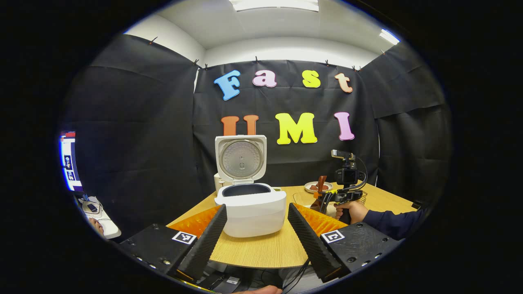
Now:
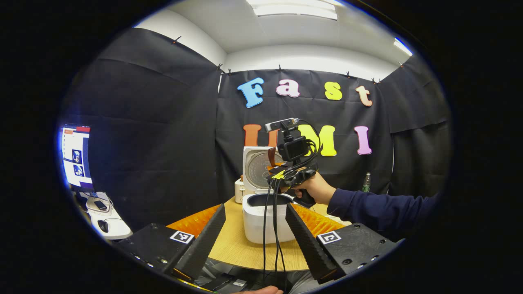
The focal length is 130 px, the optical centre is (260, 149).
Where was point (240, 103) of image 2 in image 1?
[217, 96]
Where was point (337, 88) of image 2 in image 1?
[315, 76]
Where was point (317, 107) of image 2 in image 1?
[294, 95]
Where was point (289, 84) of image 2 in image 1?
[266, 75]
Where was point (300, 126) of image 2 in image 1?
[277, 115]
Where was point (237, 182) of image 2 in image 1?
[216, 175]
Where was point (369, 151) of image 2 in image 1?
[352, 136]
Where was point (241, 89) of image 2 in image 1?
[218, 82]
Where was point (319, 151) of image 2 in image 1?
[299, 138]
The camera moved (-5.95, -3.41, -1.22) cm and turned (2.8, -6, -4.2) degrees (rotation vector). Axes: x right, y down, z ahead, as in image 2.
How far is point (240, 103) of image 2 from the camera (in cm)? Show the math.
Match in image 1: (217, 96)
Lens distortion: too large to triangulate
Depth by eye ≈ 112.2 cm
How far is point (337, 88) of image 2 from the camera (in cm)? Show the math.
Match in image 1: (315, 76)
Lens distortion: too large to triangulate
Depth by eye ≈ 97.9 cm
